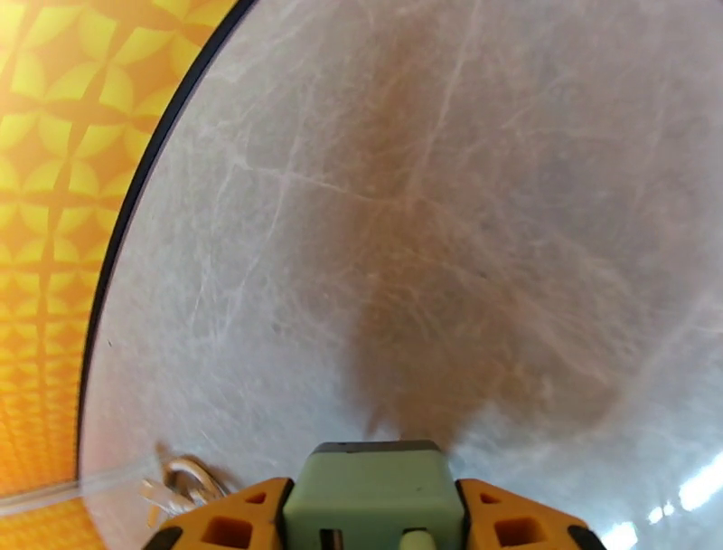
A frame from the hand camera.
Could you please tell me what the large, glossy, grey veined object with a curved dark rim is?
A marble-look table
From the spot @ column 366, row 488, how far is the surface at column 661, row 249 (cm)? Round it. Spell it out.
Ten centimetres
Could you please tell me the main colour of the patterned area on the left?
Yellow-orange
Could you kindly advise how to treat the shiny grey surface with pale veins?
Avoid scratching it
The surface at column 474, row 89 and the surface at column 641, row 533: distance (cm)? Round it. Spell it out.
Sixteen centimetres
